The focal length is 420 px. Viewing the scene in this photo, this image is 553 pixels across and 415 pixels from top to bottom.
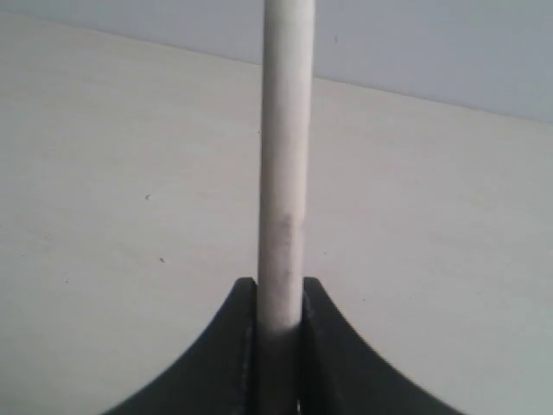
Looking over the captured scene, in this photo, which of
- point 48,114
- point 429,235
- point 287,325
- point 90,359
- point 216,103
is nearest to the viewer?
point 287,325

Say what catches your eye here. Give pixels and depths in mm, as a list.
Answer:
- paint brush (287,147): 82 mm
- table (103,174): 316 mm

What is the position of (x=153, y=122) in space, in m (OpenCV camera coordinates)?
(-0.105, -0.059, 0.369)

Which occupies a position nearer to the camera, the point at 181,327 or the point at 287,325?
the point at 287,325

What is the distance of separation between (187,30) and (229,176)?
0.21 m

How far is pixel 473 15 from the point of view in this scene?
0.39 metres

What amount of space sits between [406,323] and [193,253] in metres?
0.14

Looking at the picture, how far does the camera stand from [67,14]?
0.47m

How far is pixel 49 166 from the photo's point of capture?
315mm

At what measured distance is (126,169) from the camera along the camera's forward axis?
0.32m

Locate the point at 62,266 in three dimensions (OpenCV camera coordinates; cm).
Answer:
(-12.7, 4.5, 25.6)

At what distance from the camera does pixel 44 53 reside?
0.43 m

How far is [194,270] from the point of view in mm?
265

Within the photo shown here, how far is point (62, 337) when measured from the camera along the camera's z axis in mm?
225

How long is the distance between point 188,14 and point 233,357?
43.3 cm

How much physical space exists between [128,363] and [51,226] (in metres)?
0.11

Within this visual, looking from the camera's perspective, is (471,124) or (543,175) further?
(471,124)

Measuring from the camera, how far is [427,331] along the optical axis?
0.25 metres
